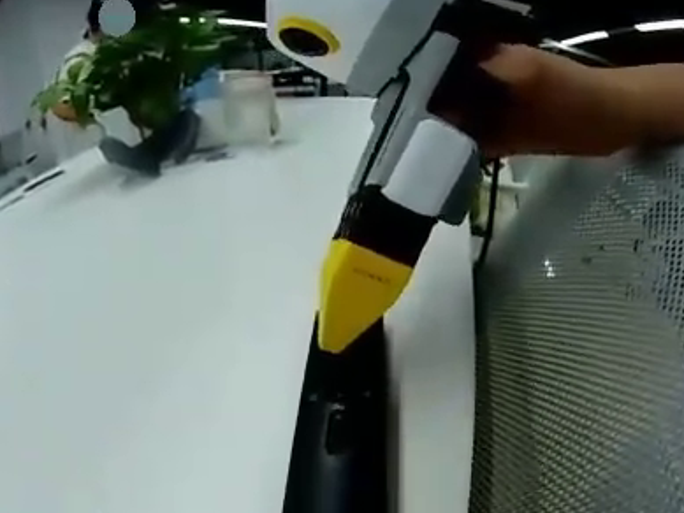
Quick check: how far is point 303,433 from point 180,455?
Options: 1.7 cm | 6.0 cm | 0.9 cm | 3.2 cm
6.0 cm
i need the depth for point 129,164
Options: 24.5 cm | 12.2 cm | 98.0 cm | 49.0 cm
49.0 cm
What distance separates point 180,455 from the camera?
Options: 20.1 cm | 9.3 cm | 13.7 cm | 6.3 cm
13.7 cm
Straight-line distance, point 129,164 to point 81,355?
Options: 157.3 cm | 39.3 cm | 78.6 cm
39.3 cm
Guess how far point 400,390 is from the lens.
Options: 8.0 cm | 3.8 cm | 16.8 cm | 35.2 cm
16.8 cm
Which is farther out, point 81,355 or point 303,433?
Options: point 81,355 | point 303,433
point 81,355
depth of point 80,297
Options: 52.9 cm | 24.8 cm | 36.2 cm | 17.0 cm
24.8 cm
